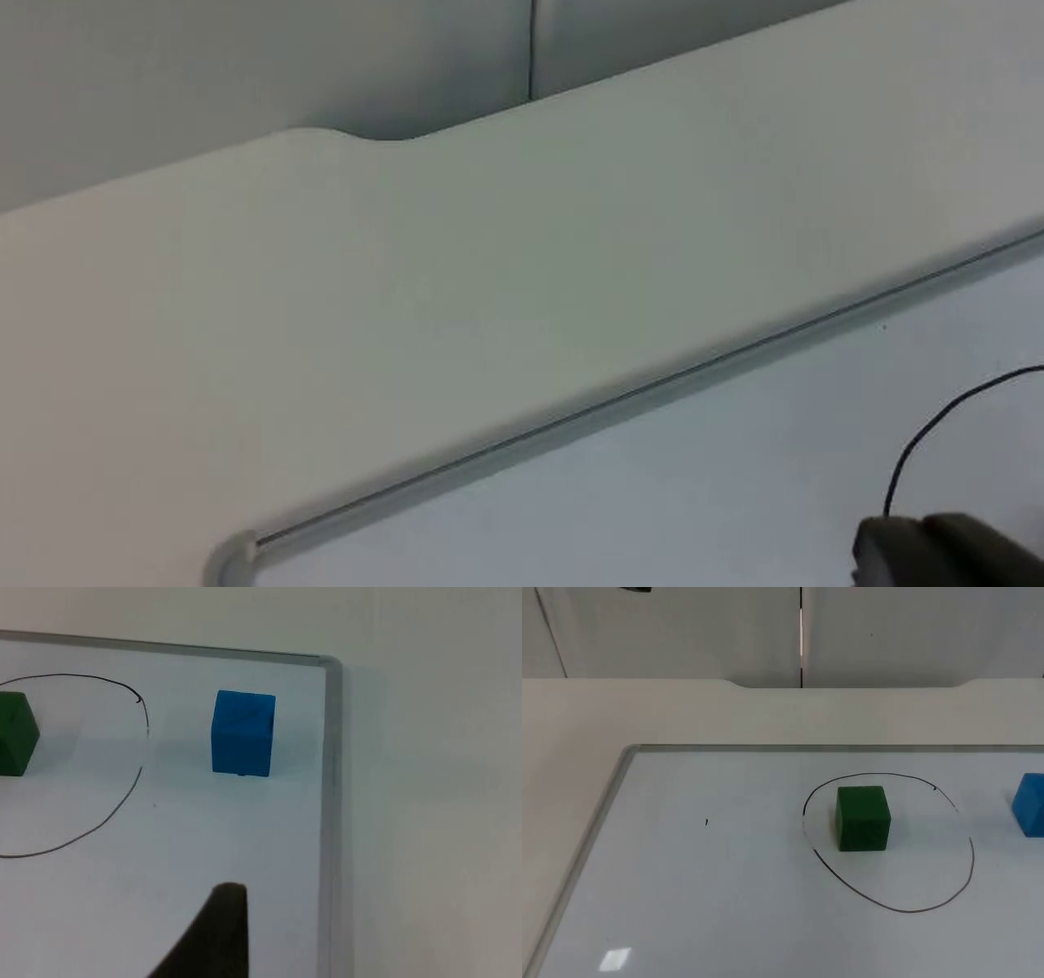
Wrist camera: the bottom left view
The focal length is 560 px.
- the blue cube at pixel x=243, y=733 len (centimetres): 6.8
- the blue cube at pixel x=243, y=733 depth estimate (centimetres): 44.2
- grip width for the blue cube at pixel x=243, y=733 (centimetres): 4.9
